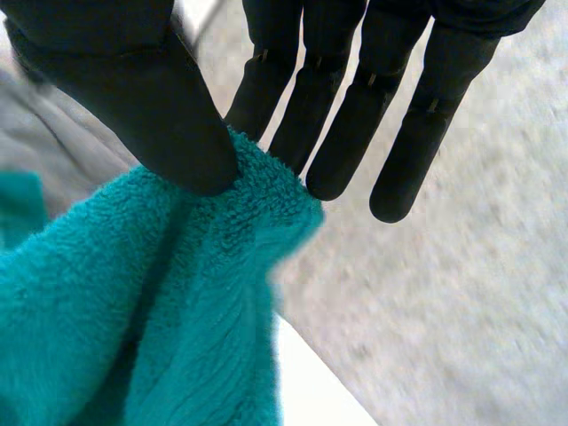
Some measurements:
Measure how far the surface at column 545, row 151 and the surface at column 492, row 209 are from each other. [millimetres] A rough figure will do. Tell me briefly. Just about 113 mm.
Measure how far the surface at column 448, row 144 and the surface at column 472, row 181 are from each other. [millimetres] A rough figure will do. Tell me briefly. Just about 74 mm.
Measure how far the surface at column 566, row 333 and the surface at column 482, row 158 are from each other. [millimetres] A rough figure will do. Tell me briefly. Just about 281 mm.
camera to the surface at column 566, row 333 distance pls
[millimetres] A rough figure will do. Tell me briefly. About 498 mm from the camera.
